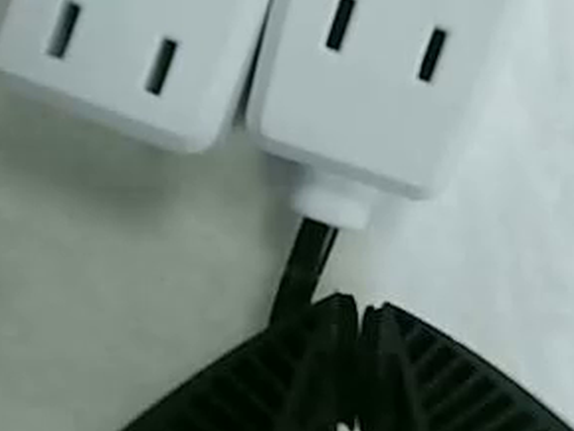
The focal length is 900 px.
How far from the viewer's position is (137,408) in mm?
140

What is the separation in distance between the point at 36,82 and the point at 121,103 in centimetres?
1.1

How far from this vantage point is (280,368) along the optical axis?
117 millimetres

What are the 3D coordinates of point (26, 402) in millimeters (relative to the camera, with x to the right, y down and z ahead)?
(-39, 28, 141)

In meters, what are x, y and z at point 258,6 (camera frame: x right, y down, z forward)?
(-0.003, -0.026, 0.111)

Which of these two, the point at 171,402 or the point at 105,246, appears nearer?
the point at 171,402

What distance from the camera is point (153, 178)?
0.441ft

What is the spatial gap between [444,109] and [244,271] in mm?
43

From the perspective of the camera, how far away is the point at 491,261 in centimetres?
13.4

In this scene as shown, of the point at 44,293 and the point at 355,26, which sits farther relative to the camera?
the point at 44,293

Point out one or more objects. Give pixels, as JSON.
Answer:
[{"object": "black feed cord", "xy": [301, 263]}]

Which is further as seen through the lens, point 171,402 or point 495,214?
point 495,214

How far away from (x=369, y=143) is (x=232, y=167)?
0.097 feet

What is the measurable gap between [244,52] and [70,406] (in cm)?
6.3

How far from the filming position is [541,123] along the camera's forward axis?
0.428 ft

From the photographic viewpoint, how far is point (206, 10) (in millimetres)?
110

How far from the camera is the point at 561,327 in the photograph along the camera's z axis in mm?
135

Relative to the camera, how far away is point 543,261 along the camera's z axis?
0.440 ft
